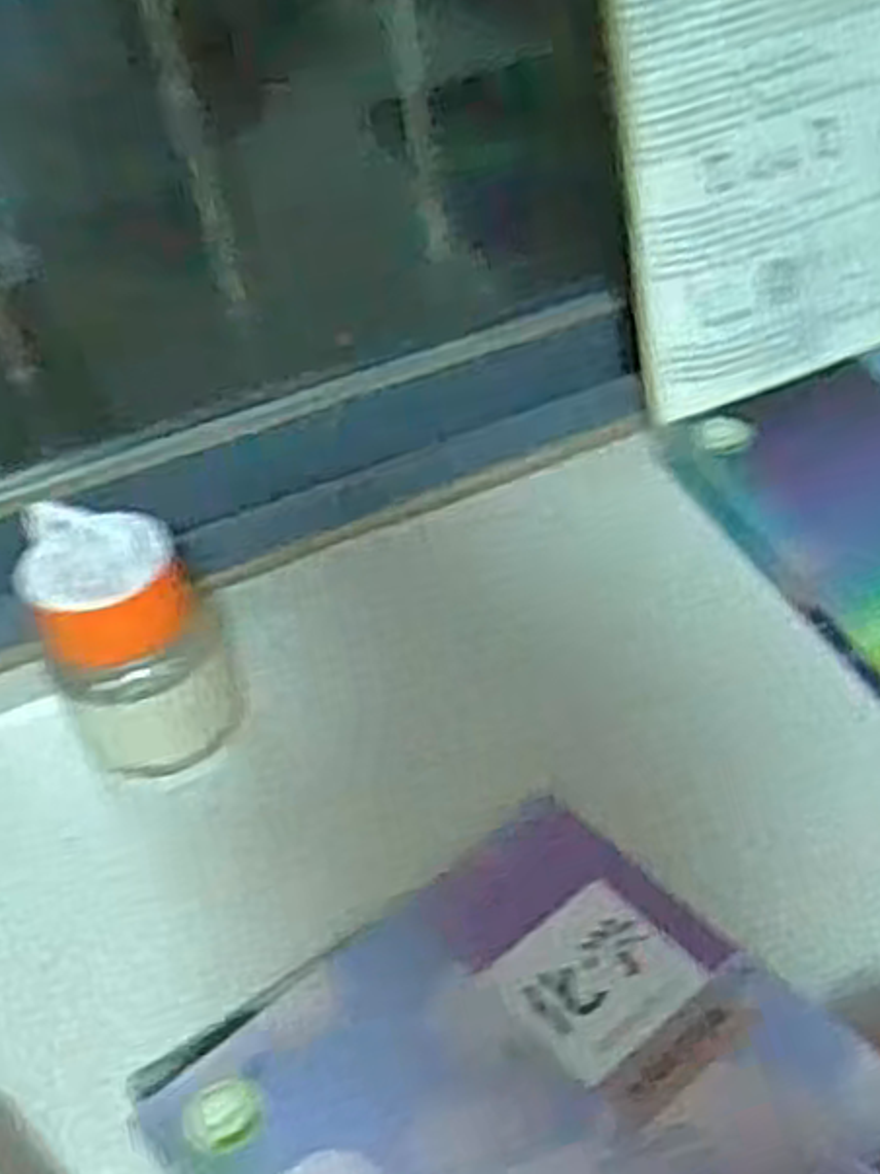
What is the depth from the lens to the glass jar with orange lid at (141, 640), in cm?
61.3
